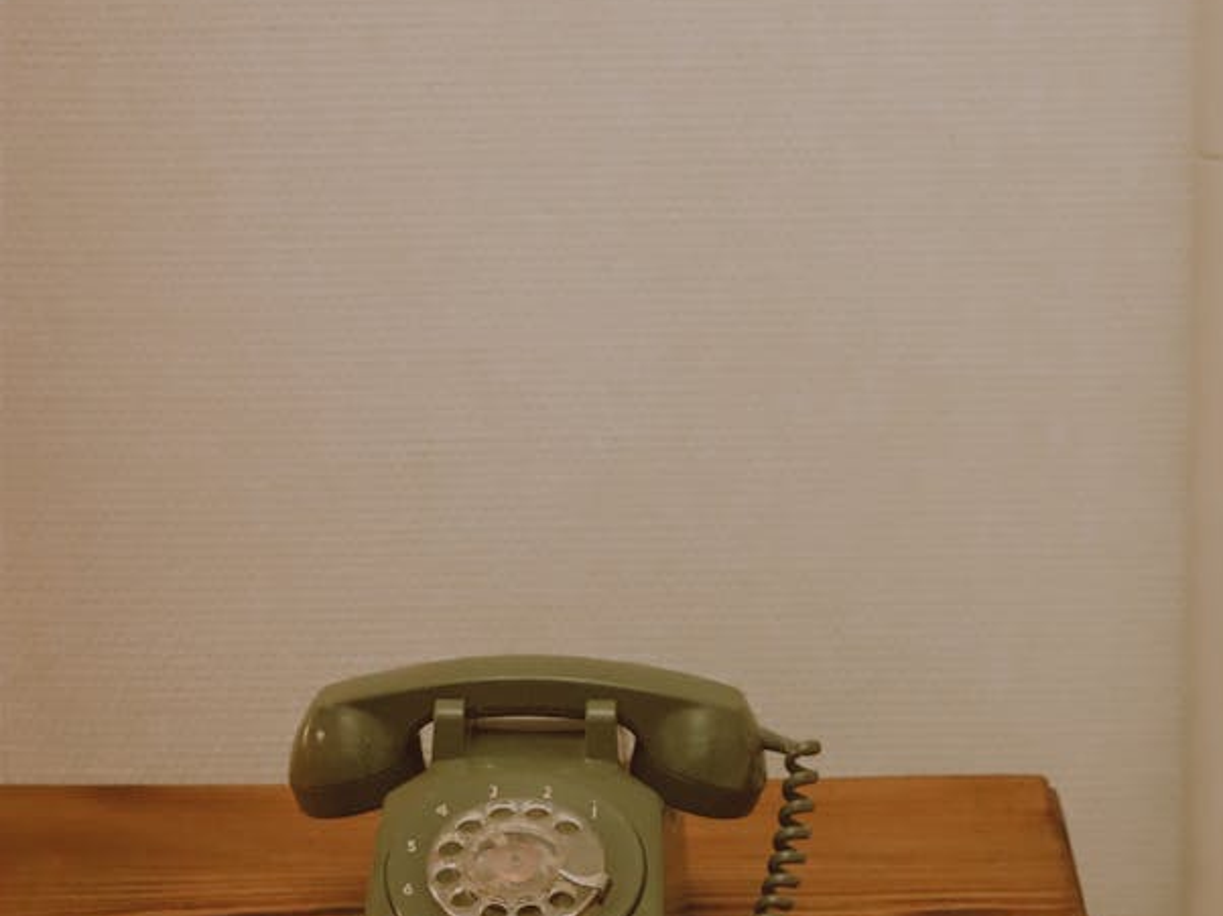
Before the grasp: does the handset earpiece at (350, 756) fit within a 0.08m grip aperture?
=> Yes.
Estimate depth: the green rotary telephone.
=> Roughly 1.65m.
